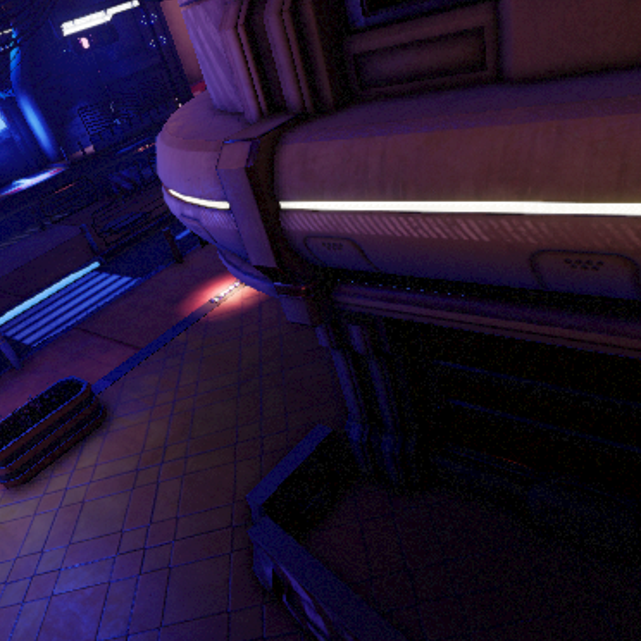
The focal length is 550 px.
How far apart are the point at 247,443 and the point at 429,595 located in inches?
159

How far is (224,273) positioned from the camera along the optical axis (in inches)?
604

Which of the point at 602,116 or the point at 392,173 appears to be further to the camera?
the point at 392,173

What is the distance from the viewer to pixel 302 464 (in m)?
6.84

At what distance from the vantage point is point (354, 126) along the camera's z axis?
419 centimetres

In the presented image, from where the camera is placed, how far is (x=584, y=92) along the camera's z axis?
3307mm

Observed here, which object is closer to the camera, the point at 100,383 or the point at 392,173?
the point at 392,173

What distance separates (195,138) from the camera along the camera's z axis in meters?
5.60

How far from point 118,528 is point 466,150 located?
7.18 metres

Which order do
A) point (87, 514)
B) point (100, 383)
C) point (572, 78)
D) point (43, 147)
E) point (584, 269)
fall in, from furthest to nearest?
point (43, 147) → point (100, 383) → point (87, 514) → point (572, 78) → point (584, 269)

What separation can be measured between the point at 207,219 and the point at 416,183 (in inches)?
94.2

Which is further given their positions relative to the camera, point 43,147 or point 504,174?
point 43,147

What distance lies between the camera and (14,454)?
9.21 meters

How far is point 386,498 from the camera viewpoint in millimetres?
7095

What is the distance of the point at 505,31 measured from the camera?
153 inches

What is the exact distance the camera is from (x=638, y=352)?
3.73 metres

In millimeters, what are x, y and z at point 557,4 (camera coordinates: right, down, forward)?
(1370, -1799, 3575)

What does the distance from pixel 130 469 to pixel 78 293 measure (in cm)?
1039

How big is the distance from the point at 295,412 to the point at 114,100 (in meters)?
43.1

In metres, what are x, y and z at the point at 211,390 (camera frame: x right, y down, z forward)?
(-2.13, 1.39, 10.49)

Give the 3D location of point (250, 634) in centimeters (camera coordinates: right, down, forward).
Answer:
(-81, 362, 585)

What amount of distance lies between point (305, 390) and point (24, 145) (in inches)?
1677

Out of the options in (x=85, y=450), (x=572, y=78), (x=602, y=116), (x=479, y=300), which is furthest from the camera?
(x=85, y=450)
